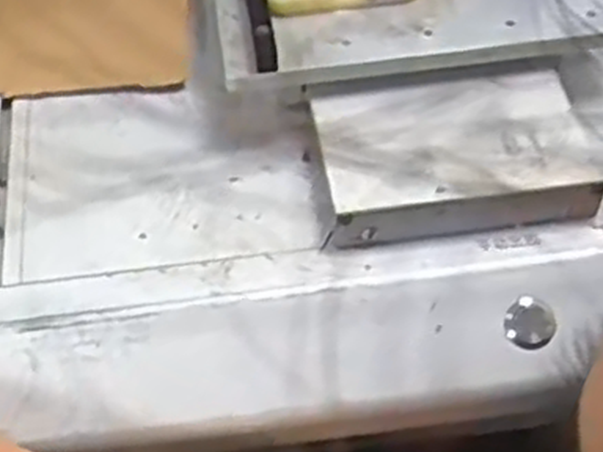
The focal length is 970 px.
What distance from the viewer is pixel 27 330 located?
410mm

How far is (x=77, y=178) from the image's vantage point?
1.510ft

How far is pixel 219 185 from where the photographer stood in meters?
0.454

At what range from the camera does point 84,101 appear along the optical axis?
49.1 centimetres

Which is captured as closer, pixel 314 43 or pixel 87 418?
pixel 87 418

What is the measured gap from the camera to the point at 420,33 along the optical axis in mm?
452

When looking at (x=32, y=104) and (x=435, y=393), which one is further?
(x=32, y=104)

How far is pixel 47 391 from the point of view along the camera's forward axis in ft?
1.336

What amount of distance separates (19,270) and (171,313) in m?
0.073

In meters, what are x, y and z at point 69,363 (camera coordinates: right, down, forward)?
(-0.098, 0.058, 0.409)

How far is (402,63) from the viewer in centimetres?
44.8

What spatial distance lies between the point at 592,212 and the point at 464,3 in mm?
117

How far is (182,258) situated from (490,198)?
0.136 meters

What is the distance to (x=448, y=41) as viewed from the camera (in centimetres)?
44.9

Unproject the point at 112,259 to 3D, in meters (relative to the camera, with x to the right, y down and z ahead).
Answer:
(-0.084, 0.015, 0.429)

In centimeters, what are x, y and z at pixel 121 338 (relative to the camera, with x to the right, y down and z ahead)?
(-7.6, 4.8, 41.1)

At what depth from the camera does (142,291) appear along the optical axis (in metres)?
0.420

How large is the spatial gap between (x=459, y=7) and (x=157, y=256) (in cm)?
18.5

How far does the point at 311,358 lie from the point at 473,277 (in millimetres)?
78

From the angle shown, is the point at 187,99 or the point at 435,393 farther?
the point at 187,99

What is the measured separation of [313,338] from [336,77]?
121 millimetres
